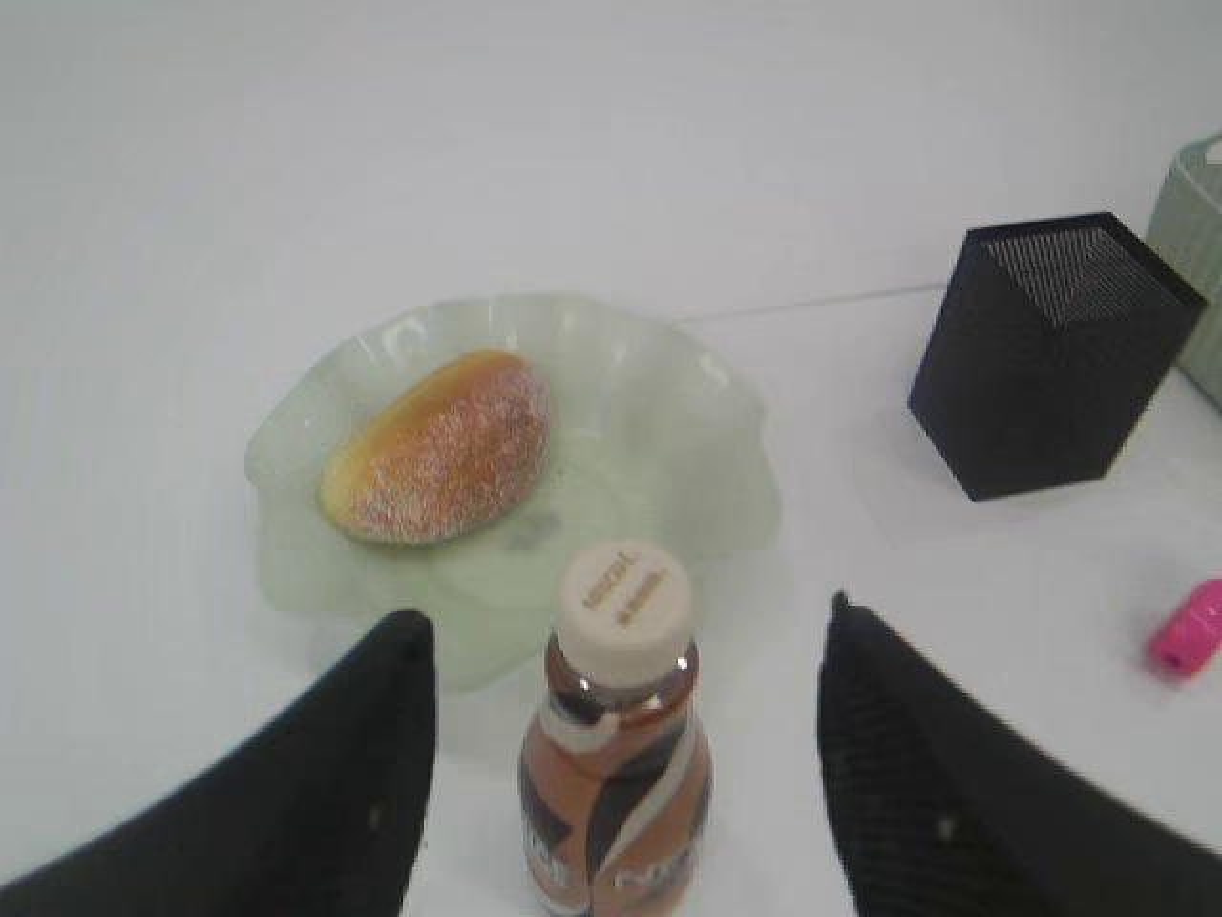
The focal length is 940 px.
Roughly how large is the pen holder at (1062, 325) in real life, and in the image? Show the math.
True size ≈ 13.5 cm
Opposite edges: (959, 482), (1116, 220)
Size in the image = √((1116 - 959)² + (482 - 220)²) = 305 px
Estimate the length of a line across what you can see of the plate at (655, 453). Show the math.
True size ≈ 21.5 cm
Opposite edges: (261, 582), (732, 369)
Size in the image = √((732 - 261)² + (582 - 369)²) = 517 px
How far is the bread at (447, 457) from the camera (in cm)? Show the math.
True size ≈ 10.7 cm
Opposite edges: (347, 530), (547, 386)
Size in the image = √((547 - 347)² + (530 - 386)²) = 246 px
Distance from the camera = focal length × true size / size in the image = 940 × 10.7 / 246 = 40.9 cm
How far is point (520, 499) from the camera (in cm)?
42.8
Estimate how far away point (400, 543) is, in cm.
41.2
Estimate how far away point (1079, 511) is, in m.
0.44
